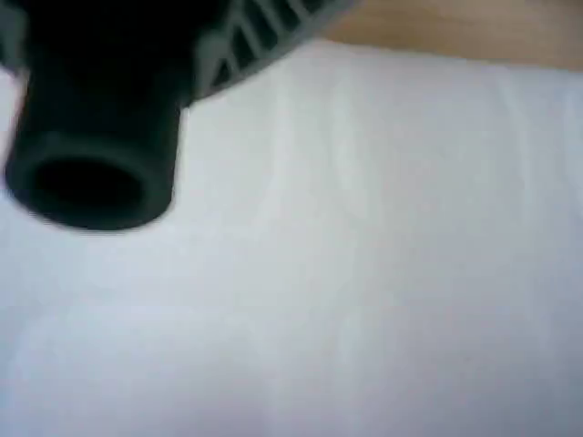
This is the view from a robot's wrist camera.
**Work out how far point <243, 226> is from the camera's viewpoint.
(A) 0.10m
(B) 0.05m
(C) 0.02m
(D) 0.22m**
D

